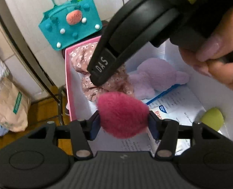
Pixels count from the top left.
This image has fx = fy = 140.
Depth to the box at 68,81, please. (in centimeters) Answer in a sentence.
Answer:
The distance from the camera to the box at 68,81 is 17.5 cm.
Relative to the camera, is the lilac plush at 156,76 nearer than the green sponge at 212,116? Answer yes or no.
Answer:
no
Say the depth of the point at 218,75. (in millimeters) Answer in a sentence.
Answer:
In this image, the depth of the point at 218,75 is roughly 80 mm.
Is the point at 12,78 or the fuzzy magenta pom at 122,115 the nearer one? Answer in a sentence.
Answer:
Between the point at 12,78 and the fuzzy magenta pom at 122,115, the one closer to the camera is the fuzzy magenta pom at 122,115.
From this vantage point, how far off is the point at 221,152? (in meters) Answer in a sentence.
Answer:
The estimated depth of the point at 221,152 from the camera is 0.052 m.
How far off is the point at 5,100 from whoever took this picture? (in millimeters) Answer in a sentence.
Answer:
The estimated depth of the point at 5,100 from the camera is 736 mm.
